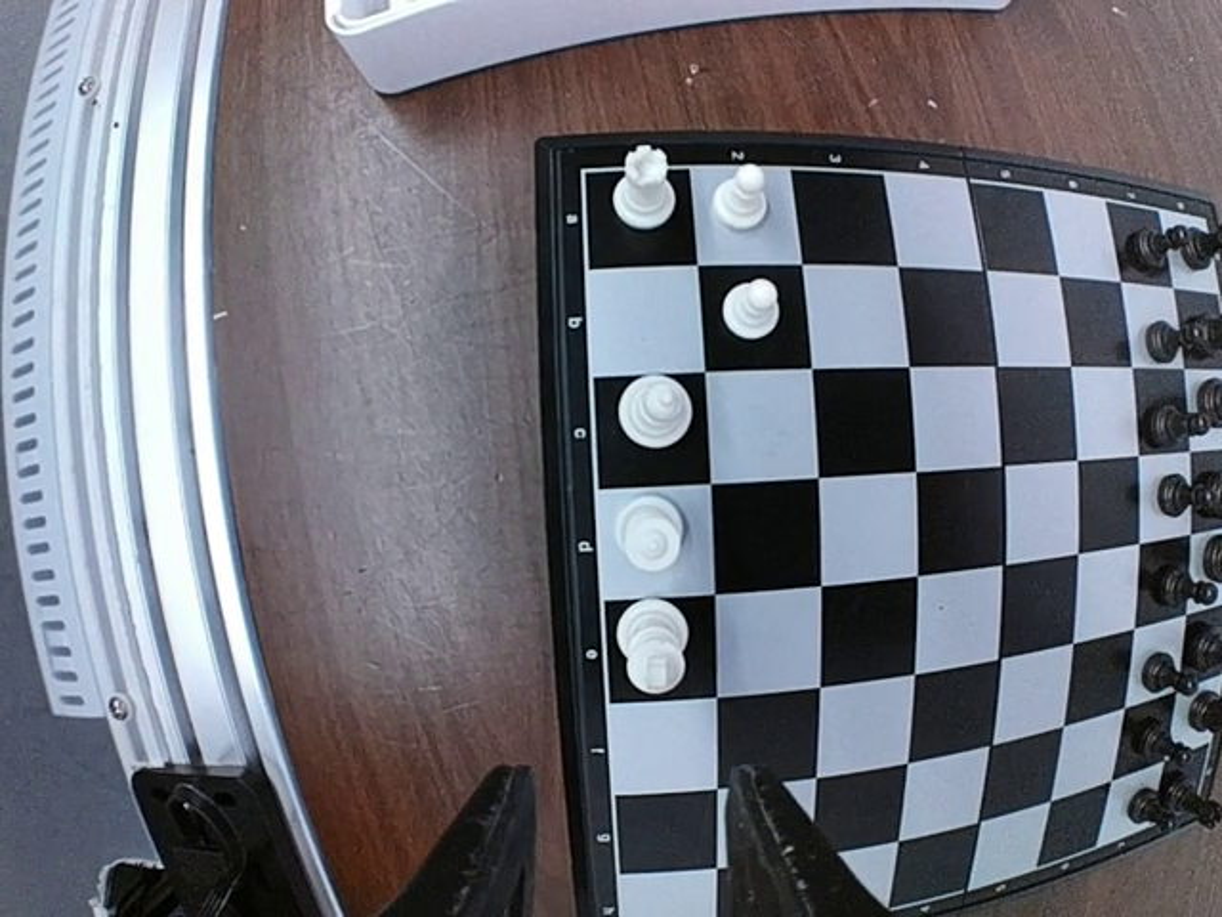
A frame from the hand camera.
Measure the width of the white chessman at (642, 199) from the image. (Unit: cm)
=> approximately 1.6 centimetres
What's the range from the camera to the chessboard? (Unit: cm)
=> approximately 18.1 centimetres
